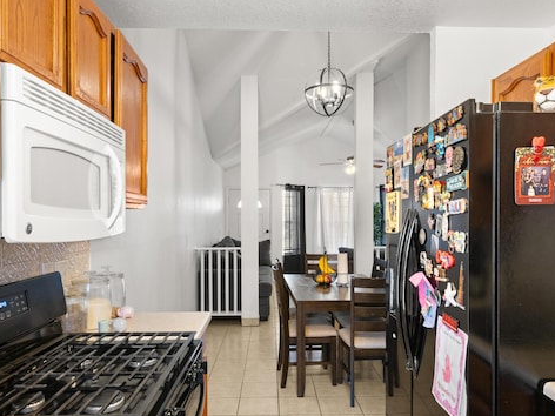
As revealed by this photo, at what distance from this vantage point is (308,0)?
2089mm

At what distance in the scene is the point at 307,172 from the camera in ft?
31.8

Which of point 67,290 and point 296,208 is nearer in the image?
point 67,290

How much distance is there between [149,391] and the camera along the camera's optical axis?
3.37ft

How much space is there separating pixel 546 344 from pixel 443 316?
324 millimetres

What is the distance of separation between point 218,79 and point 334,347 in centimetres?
372

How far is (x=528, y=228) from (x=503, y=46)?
5.41ft

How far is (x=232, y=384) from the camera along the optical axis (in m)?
3.19

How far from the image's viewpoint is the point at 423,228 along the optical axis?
1.66 m

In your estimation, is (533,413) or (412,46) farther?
(412,46)

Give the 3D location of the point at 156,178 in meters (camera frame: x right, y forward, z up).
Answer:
(-0.97, 3.22, 0.24)

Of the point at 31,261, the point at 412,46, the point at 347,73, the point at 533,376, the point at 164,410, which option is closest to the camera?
the point at 164,410

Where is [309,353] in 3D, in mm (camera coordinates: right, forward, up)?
(326, 3958, -1466)

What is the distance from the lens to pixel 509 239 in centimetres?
129

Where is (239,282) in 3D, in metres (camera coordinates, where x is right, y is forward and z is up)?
(-0.51, 5.28, -1.00)

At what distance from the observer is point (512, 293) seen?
1.29m

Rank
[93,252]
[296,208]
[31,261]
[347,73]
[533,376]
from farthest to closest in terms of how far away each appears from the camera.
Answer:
1. [296,208]
2. [347,73]
3. [93,252]
4. [31,261]
5. [533,376]

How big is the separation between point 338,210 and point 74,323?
8.33 m

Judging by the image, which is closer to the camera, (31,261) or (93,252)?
(31,261)

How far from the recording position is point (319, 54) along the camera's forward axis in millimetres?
4999

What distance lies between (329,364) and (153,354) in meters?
2.66

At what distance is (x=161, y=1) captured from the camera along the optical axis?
211 cm

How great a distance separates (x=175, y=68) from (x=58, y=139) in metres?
3.20
